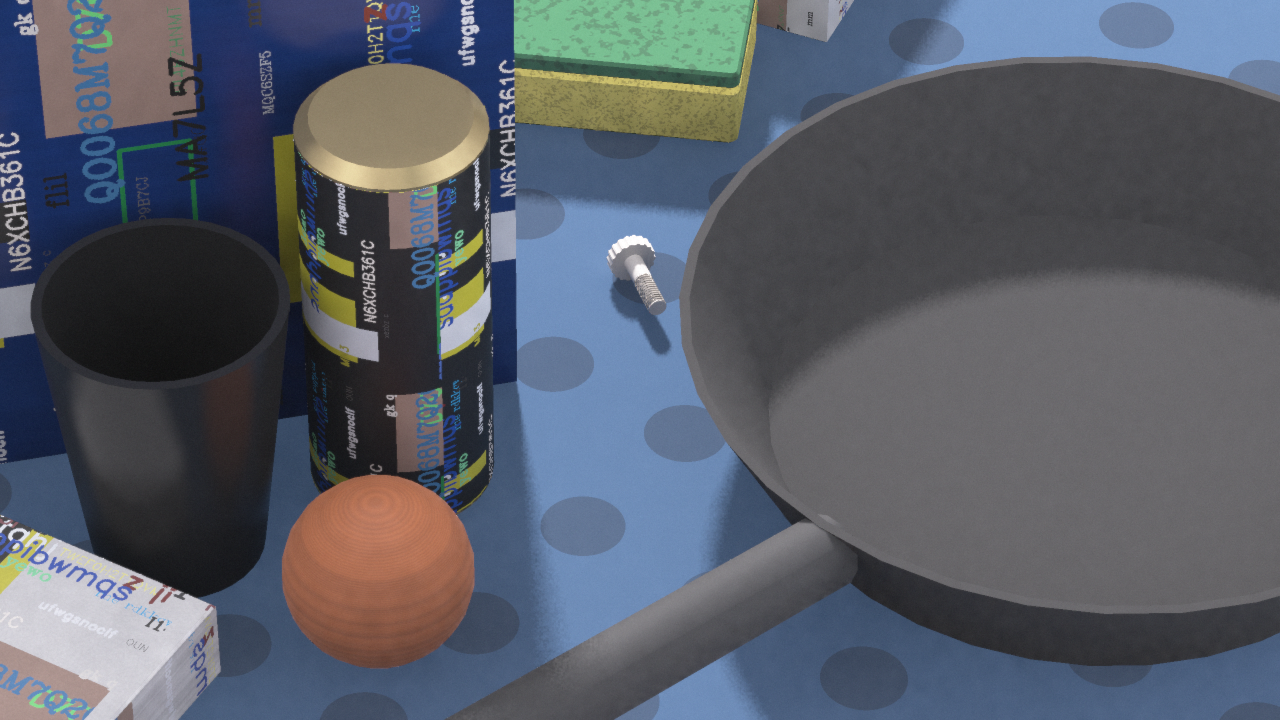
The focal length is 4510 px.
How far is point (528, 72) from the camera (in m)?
1.412
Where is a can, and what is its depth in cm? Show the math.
Pixel: (397, 280)
Endpoints: (390, 64), (397, 476)
Span in pixels = sqrt((397 - 390)^2 + (476 - 64)^2) = 412 px
True span ≈ 12.0 cm
Distance = focal length * true span / span in pixels = 4510 * 12.0 / 412 = 131.4 cm
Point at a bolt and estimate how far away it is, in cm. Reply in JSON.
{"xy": [636, 268], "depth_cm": 136.1}
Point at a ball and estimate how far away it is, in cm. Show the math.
Pixel: (378, 571)
Endpoints: (347, 662), (408, 480)
Span in pixels = sqrt((408 - 347)^2 + (662 - 480)^2) = 192 px
True span ≈ 5.2 cm
Distance = focal length * true span / span in pixels = 4510 * 5.2 / 192 = 122.1 cm
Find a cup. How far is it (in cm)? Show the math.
Pixel: (177, 440)
Endpoints: (132, 570), (168, 218)
Span in pixels = sqrt((168 - 132)^2 + (570 - 218)^2) = 354 px
True span ≈ 9.9 cm
Distance = focal length * true span / span in pixels = 4510 * 9.9 / 354 = 126.1 cm
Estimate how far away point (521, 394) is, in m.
1.334
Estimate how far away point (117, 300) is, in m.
1.260
